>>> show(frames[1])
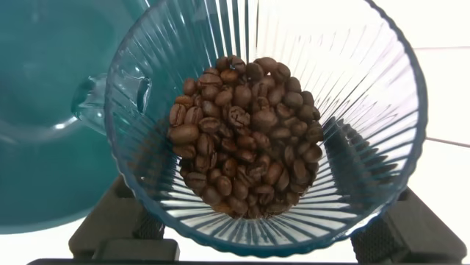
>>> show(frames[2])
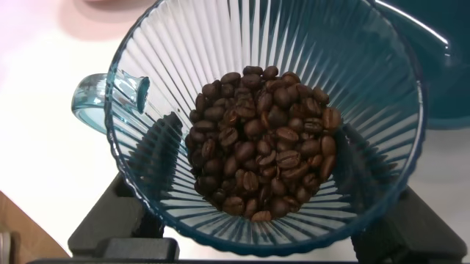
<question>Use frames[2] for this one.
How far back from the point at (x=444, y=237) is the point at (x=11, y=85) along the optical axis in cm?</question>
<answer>Approximately 20.0 cm.</answer>
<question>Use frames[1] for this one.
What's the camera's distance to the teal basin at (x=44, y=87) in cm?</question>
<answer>Approximately 17.7 cm.</answer>
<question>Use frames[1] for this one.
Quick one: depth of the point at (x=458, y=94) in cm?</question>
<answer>I'd estimate 35.4 cm.</answer>
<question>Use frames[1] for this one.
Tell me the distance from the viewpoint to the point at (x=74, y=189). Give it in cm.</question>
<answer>That's 15.7 cm.</answer>
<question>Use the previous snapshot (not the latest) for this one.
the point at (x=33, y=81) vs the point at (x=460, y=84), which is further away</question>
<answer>I think the point at (x=460, y=84).</answer>
